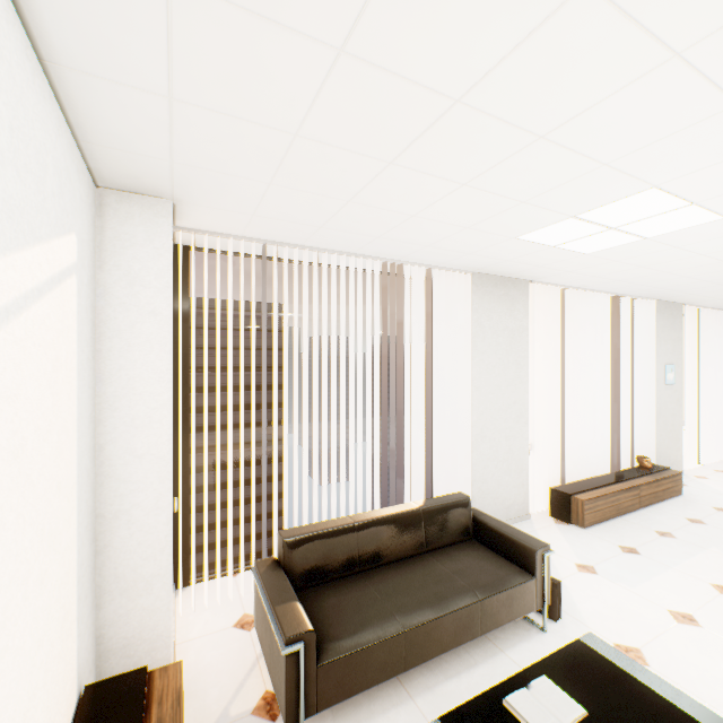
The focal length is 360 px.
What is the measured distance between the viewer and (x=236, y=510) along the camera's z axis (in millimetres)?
57219

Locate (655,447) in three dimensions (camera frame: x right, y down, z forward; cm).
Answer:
(487, 143, 598)

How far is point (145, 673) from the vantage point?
6.12ft

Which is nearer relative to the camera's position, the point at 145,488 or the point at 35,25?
the point at 35,25

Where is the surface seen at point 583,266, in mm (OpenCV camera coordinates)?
(2378, -1023, 3873)

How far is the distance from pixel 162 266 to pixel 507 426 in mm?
3950

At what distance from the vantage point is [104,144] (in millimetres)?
1700

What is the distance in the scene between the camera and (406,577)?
8.39ft

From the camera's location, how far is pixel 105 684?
1806 millimetres

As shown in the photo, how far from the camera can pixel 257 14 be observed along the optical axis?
3.49ft

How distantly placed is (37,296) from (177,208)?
1444 mm

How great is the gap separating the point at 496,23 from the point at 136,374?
7.79 ft

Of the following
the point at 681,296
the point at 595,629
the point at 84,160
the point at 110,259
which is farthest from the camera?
the point at 681,296

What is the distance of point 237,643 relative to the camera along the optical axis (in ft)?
8.34

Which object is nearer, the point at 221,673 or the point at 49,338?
the point at 49,338

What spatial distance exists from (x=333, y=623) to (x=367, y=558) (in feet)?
1.92

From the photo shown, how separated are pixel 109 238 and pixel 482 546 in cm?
348

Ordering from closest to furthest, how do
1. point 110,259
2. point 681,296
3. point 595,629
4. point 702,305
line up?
point 110,259
point 595,629
point 681,296
point 702,305

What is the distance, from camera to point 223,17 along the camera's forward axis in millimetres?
1074

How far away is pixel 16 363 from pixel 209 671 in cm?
234

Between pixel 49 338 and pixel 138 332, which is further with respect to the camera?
pixel 138 332

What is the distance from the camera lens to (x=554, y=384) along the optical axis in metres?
78.6

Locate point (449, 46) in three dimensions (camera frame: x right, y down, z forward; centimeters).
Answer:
(28, -102, 117)
